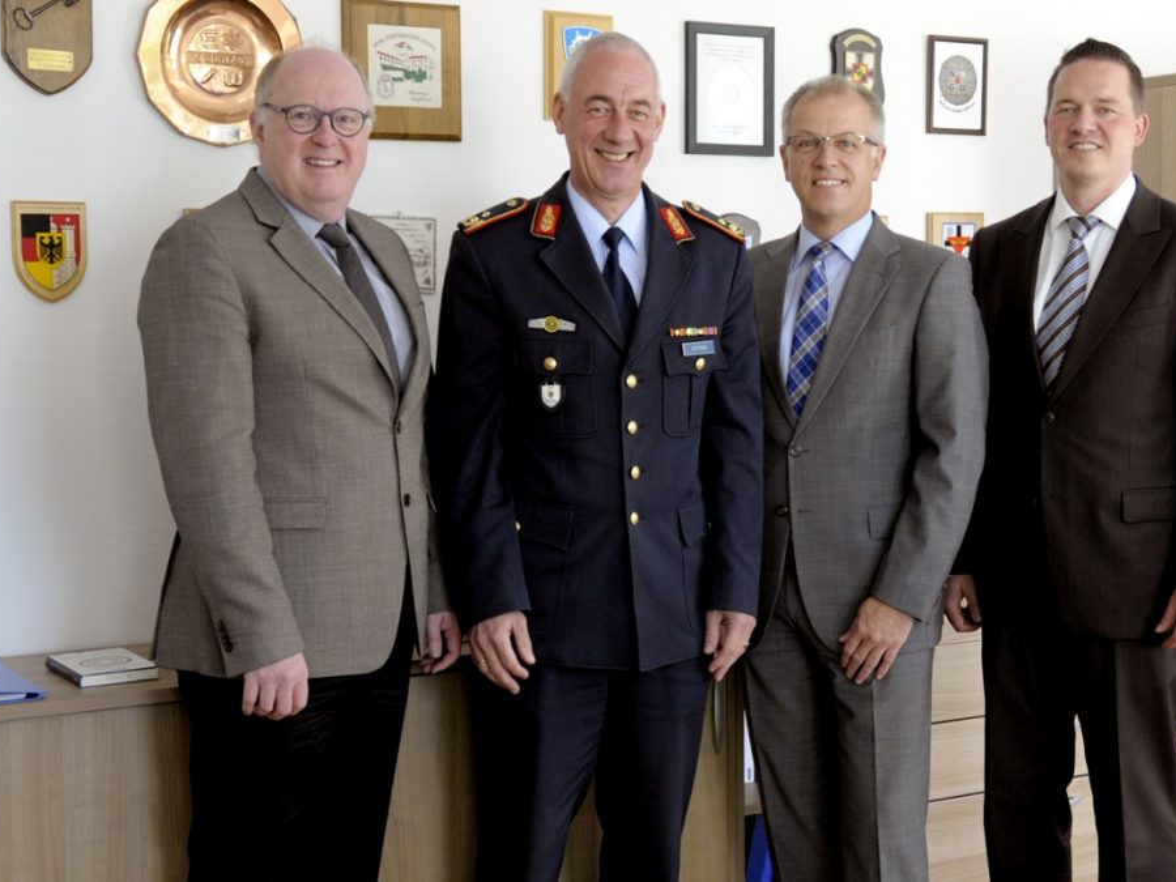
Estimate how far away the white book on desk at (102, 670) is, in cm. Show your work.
Endpoints: (51, 671), (152, 660)
True span ≈ 17.3 cm
Span in pixels = √((152 − 51)² + (671 − 660)²) = 102 px
Focal length ≈ 1330 px
Distance from the camera = focal length × true span / span in pixels = 1330 × 17.3 / 102 = 225.6 cm
